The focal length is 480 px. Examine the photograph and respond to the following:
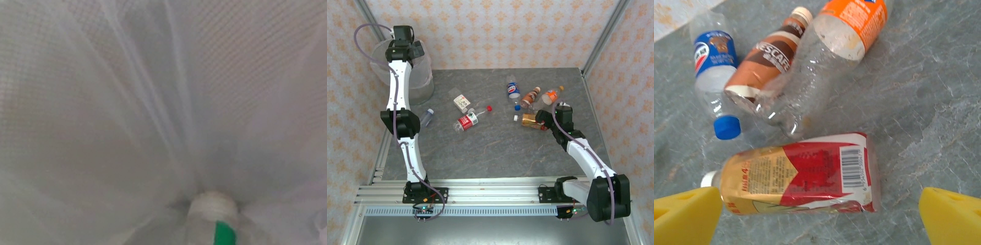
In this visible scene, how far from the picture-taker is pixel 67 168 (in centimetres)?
29.8

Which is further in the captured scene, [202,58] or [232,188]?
[232,188]

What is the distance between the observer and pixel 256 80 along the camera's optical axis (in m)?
0.253

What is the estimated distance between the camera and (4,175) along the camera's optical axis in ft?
0.883

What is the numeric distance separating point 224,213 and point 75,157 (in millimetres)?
141

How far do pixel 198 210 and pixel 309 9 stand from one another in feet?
0.730

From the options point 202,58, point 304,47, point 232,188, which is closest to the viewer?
point 304,47

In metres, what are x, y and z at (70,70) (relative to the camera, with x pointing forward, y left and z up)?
(0.254, 0.046, 0.026)

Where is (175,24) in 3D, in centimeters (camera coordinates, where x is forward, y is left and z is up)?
(24.2, -0.7, 4.9)

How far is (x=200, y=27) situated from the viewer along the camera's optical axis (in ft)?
0.781

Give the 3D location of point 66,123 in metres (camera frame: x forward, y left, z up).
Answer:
(0.274, 0.051, 0.000)

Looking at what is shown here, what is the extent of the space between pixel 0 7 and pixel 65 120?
0.232 ft

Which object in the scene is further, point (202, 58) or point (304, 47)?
point (202, 58)

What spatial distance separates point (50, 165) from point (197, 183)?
0.414 ft

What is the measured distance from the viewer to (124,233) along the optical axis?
1.244 ft

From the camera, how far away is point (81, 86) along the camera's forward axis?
0.861ft

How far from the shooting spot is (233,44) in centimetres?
23.8

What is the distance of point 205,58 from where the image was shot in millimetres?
253

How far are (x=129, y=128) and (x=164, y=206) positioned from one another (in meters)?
0.114

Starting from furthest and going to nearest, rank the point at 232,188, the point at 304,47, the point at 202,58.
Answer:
the point at 232,188 > the point at 202,58 > the point at 304,47

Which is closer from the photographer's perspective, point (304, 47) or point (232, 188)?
point (304, 47)

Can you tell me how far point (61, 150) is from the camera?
11.22 inches
